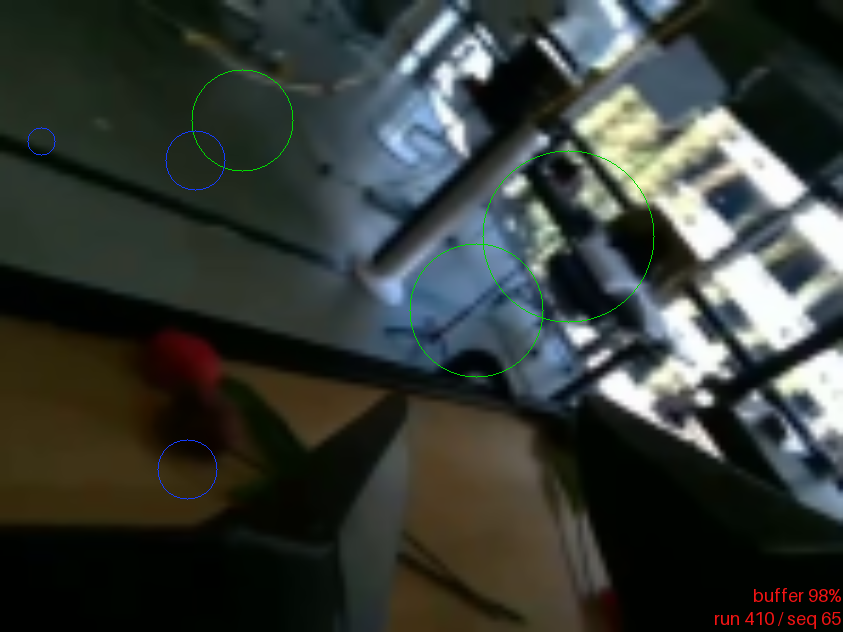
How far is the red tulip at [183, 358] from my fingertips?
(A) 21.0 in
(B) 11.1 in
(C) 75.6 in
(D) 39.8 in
B
